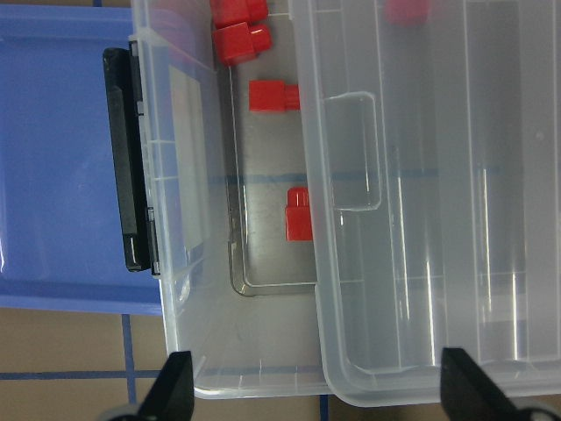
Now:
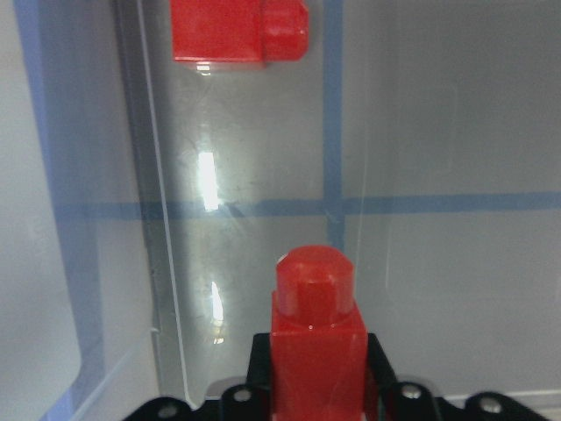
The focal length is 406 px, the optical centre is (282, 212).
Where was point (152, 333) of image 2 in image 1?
[229, 242]
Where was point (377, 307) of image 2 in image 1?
[341, 227]
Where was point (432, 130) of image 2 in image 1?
[361, 139]
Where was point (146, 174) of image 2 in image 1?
[230, 162]
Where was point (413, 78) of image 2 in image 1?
[351, 116]
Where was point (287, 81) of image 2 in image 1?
[294, 119]
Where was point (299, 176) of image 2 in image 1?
[301, 162]
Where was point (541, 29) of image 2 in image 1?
[407, 93]
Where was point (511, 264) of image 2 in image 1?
[406, 204]
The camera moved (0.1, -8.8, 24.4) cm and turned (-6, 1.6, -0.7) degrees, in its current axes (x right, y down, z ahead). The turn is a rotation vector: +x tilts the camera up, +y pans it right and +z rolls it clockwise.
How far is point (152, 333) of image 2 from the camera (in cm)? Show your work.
Same point in image 1: (229, 242)
Lens distortion: small
Without the rotation = (229, 242) rotated by (6, -1.6, 0.7) degrees = (217, 199)
Disparity in y = 199 - 333 = -134 px
Pixels from centre = 199 - 212 = -13 px
Depth = (focal length × move down - pixels from centre × move ahead) / disparity = (406 × (-8.8) - (-13) × 24.4) / (-134) = (-3572.8 - (-317.2)) / (-134) = -3255.6 / (-134) = 24.3 cm
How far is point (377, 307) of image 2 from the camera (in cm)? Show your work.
Same point in image 1: (341, 227)
Lens distortion: small
Without the rotation = (341, 227) rotated by (6, -1.6, 0.7) degrees = (330, 185)
Disparity in y = 185 - 307 = -122 px
Pixels from centre = 185 - 212 = -27 px
Depth = (focal length × move down - pixels from centre × move ahead) / disparity = (406 × (-8.8) - (-27) × 24.4) / (-122) = (-3572.8 - (-658.8)) / (-122) = -2914 / (-122) = 23.9 cm
